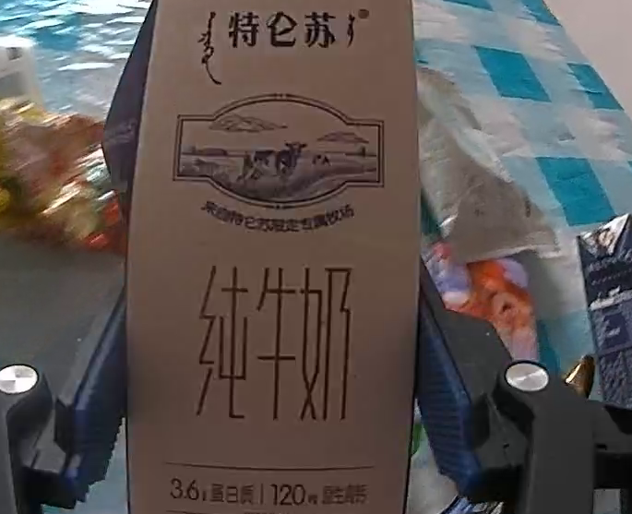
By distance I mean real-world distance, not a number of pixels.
the point at (x=444, y=443)–the point at (x=287, y=72) distance: 2.7 in
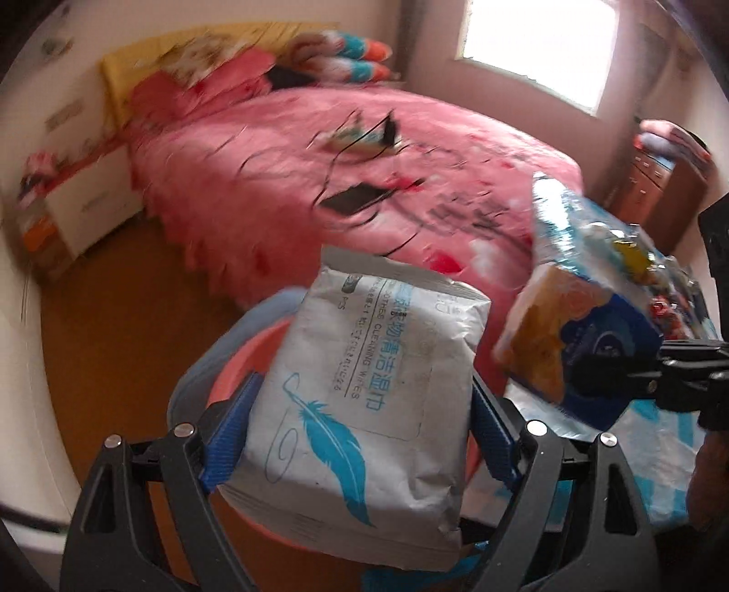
the point at (x=366, y=220)–the point at (x=256, y=406) distance: 14.4 in
